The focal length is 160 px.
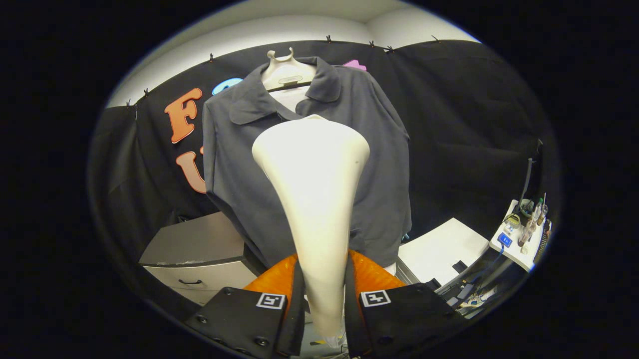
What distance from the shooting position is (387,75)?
100.7cm

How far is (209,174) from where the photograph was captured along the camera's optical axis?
248mm

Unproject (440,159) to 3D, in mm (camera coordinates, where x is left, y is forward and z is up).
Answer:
(-860, 945, 195)

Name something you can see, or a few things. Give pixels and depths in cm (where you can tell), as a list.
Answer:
- grey cabinet (199, 250): 31.8 cm
- shirt (369, 164)

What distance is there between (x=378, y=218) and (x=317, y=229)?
0.962ft

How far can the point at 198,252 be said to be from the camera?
309 mm

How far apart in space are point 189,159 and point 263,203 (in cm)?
86.6

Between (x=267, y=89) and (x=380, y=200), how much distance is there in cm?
37.3

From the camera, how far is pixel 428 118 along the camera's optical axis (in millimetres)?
938

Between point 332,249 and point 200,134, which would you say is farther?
point 200,134

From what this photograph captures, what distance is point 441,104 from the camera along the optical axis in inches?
31.34

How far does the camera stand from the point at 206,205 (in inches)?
34.60

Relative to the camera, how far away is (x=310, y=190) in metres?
0.108

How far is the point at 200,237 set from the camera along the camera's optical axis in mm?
377

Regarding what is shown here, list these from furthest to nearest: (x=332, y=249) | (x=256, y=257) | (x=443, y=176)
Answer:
1. (x=443, y=176)
2. (x=256, y=257)
3. (x=332, y=249)

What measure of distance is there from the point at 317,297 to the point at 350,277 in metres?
0.043

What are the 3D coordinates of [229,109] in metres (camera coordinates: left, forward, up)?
(0.193, 0.252, 0.169)

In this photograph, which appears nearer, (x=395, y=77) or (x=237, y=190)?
(x=237, y=190)
